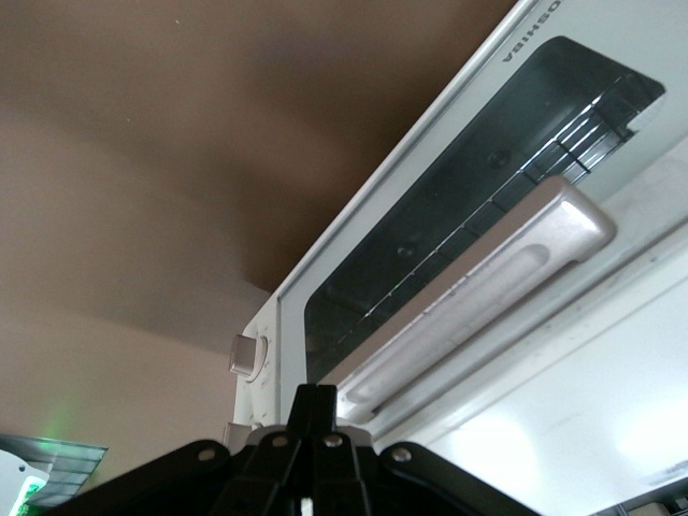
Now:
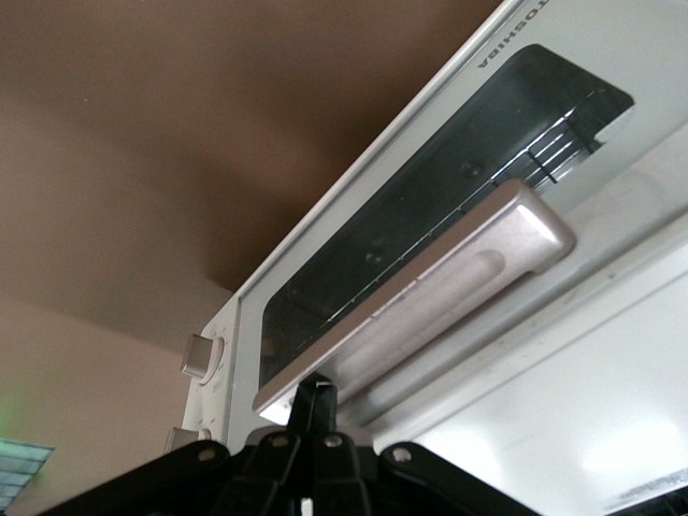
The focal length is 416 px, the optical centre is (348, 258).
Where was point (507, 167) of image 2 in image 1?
[536, 156]
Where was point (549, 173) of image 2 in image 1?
[577, 158]
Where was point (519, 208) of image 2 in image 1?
[563, 204]
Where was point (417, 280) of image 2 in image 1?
[467, 276]
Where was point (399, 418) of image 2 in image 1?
[452, 403]
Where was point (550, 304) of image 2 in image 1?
[594, 289]
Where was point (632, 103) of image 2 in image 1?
[663, 91]
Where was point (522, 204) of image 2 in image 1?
[566, 201]
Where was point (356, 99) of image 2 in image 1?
[382, 99]
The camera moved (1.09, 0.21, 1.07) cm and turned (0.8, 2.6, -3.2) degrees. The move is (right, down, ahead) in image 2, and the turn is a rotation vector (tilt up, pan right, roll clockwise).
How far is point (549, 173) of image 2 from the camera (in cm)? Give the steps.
In image 1: (577, 158)
Lens distortion: small
Without the rotation = (577, 158) rotated by (-0.8, -2.6, 3.2) degrees = (557, 178)
Shift in x = 557 - 549 = 8 px, too small to triangulate
Depth ≈ 19.2 cm
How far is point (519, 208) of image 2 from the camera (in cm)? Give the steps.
In image 1: (563, 204)
Lens distortion: small
Without the rotation = (563, 204) rotated by (-0.8, -2.6, 3.2) degrees = (542, 222)
Shift in x = 542 - 519 = 23 px
Pixels from centre = 542 - 348 = 194 px
Depth = (focal length × move right - pixels from centre × move ahead) / shift = (416 × 1.09 - 194 × 1.07) / 23 = (453.44 - 207.58) / 23 = 245.86 / 23 = 10.7 cm
